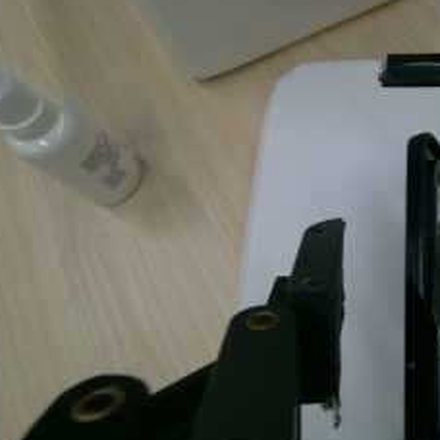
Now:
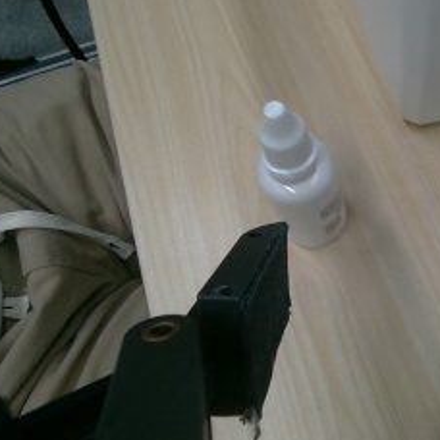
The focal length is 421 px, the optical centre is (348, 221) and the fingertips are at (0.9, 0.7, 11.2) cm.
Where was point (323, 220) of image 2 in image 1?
[93, 173]
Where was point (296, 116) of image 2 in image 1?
out of view
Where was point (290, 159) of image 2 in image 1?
[14, 114]
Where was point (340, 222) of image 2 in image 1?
[127, 176]
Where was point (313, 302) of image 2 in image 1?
[113, 253]
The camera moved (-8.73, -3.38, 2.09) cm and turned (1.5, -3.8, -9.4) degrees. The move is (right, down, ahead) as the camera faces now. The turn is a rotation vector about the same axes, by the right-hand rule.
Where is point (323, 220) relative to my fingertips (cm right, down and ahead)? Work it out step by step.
Same point in image 1: (93, 173)
Lens distortion: small
Without the rotation = (93, 173) rotated by (-1.5, 3.8, 9.4) degrees = (140, 148)
Shift in x = 140 - 323 = -183 px
Pixels from centre = 140 - 348 = -208 px
Depth = (focal length * move right - pixels from centre * move ahead) / shift = (421 * (-8.73) - (-208) * 2.09) / (-183) = (-3675.33 - (-434.72)) / (-183) = -3240.61 / (-183) = 17.7 cm
Right of the camera = (x - centre x) * depth / focal length = (323 - 348) * 17.7 / 421 = -1.1 cm
Down from the camera = (y - centre y) * depth / focal length = (220 - 221) * 17.7 / 421 = 0.0 cm
Offset = (right, down, depth) - fingertips = (-1.1, 0.0, 17.7) - (0.9, 0.7, 11.2) = (-2.0, -0.7, 6.5) cm
Between the fingers? no
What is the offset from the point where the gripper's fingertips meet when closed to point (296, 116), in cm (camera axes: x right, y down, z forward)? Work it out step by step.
Same point in image 1: out of view, so can't triangulate
Depth by eye ≈ 13.5 cm
Right of the camera = (x - centre x) * depth / focal length = (296 - 348) * 13.5 / 421 = -1.7 cm
Down from the camera = (y - centre y) * depth / focal length = (116 - 221) * 13.5 / 421 = -3.4 cm
Offset = (right, down, depth) - fingertips = (-1.7, -3.4, 13.5) - (0.9, 0.7, 11.2) = (-2.6, -4.1, 2.3) cm
Between the fingers? no
